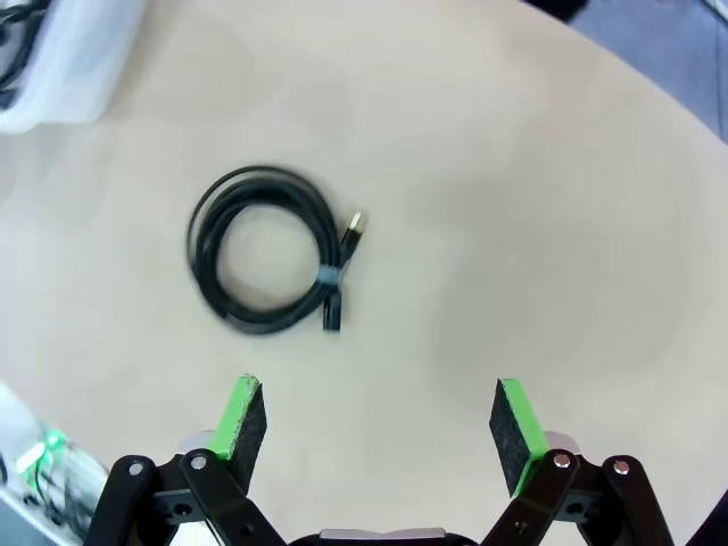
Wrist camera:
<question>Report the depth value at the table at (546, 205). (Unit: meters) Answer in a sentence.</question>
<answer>It's roughly 0.298 meters from the lens.</answer>
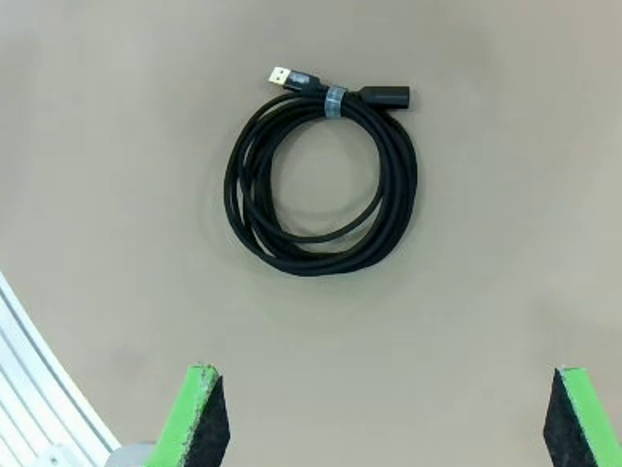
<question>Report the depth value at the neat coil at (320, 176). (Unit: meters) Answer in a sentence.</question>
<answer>It's roughly 0.389 meters from the lens.</answer>
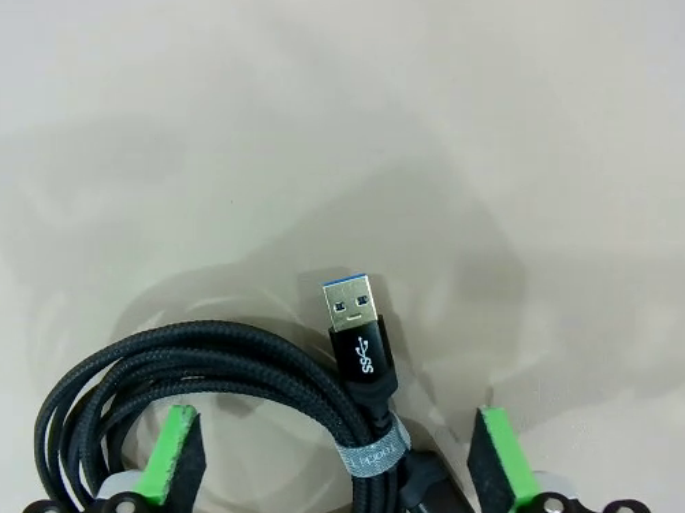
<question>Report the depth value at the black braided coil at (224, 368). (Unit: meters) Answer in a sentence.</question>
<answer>It's roughly 0.131 meters from the lens.</answer>
